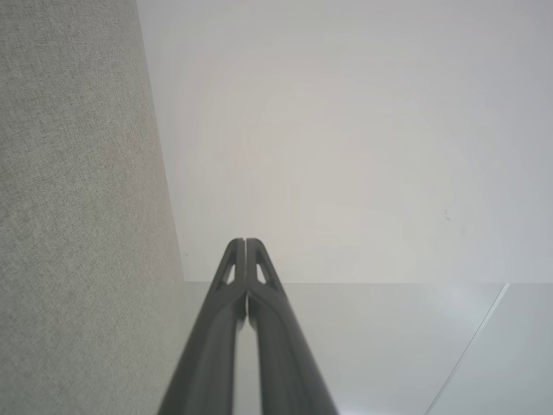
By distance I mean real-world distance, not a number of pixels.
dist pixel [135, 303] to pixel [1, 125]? ~226 mm
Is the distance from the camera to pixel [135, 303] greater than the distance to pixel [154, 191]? no
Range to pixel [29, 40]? ~148 mm
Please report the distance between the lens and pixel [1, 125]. ~133 mm
